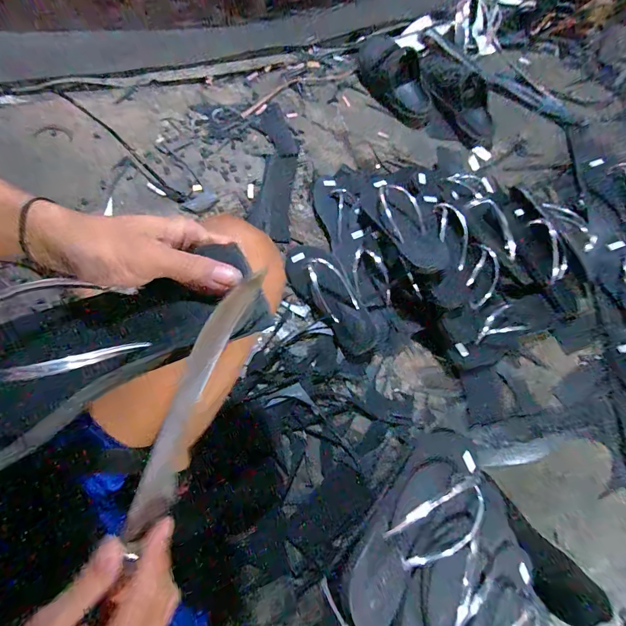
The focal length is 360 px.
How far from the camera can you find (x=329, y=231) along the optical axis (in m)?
0.727

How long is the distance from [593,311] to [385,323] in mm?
415

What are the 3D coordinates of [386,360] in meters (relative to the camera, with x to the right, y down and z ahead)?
(0.135, 0.088, 0.661)

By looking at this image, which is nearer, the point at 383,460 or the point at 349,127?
the point at 383,460

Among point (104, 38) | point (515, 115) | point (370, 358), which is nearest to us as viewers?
point (370, 358)

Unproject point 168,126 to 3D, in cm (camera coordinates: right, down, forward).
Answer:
(-32.2, -41.7, 80.0)

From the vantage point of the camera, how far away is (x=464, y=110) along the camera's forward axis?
2.909 ft

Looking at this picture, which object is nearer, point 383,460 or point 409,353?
point 383,460

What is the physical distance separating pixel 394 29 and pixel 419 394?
0.975m

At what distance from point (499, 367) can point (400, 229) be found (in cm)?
30.9

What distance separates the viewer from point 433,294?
67.2cm

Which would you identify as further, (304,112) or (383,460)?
(304,112)

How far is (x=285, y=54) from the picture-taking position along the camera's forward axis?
921mm

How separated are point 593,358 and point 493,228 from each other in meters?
0.307

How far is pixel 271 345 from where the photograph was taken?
2.081 ft

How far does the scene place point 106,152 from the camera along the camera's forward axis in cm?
79.2

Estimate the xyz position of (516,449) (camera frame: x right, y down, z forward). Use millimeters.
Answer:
(338, 227, 594)

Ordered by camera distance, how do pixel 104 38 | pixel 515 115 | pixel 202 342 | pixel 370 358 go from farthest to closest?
pixel 515 115
pixel 104 38
pixel 370 358
pixel 202 342

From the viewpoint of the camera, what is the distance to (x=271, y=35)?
0.908m

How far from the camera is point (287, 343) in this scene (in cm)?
63.9

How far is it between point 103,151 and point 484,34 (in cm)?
102.6

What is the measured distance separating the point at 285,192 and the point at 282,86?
0.325 m

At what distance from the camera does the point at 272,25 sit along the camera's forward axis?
2.993 feet
